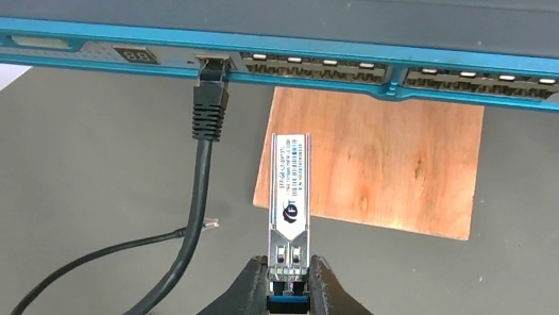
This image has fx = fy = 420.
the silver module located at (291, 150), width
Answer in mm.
13 mm

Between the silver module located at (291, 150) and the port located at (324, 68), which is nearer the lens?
The silver module

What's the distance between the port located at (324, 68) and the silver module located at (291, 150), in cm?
5.0 cm

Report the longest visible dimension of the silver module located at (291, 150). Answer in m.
0.048 m

